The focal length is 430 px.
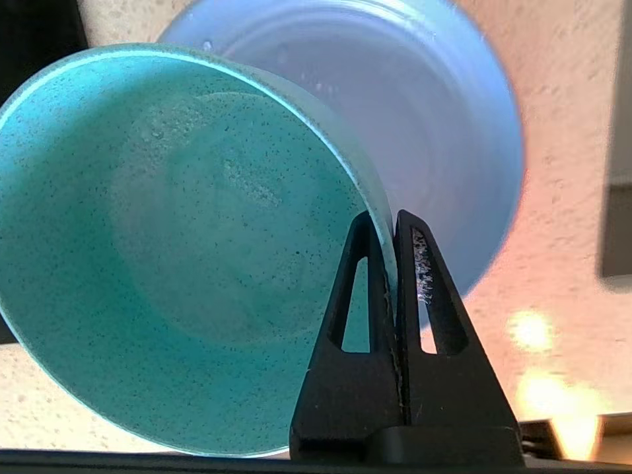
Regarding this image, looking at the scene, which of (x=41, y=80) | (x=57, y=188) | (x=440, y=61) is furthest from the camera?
(x=440, y=61)

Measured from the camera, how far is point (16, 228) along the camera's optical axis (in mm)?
149

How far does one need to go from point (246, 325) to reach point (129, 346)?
0.047 m

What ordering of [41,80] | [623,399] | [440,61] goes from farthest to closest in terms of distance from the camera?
[623,399] > [440,61] > [41,80]

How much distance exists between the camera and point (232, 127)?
0.169 m

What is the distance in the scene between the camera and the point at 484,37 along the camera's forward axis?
205 mm

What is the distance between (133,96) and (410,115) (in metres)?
0.148

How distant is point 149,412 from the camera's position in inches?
6.33

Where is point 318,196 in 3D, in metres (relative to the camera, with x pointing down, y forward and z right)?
(-0.016, 0.174, 0.001)

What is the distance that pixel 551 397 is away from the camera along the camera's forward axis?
0.951 ft

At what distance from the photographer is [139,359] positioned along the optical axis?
173 mm

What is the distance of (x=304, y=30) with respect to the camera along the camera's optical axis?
22.8cm

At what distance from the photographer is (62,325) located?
6.28 inches

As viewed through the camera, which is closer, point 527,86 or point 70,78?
point 70,78

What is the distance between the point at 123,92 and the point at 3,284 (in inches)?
2.95

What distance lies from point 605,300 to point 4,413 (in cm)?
41.5

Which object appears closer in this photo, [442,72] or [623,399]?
[442,72]

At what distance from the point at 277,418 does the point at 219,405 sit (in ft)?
0.082

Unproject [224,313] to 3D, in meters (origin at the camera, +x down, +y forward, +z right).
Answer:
(0.034, 0.191, -0.040)

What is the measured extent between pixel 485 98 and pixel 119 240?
0.188 meters

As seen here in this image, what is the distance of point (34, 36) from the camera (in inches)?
9.19

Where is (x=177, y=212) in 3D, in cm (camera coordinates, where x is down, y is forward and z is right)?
(-1.0, 18.3, -5.8)
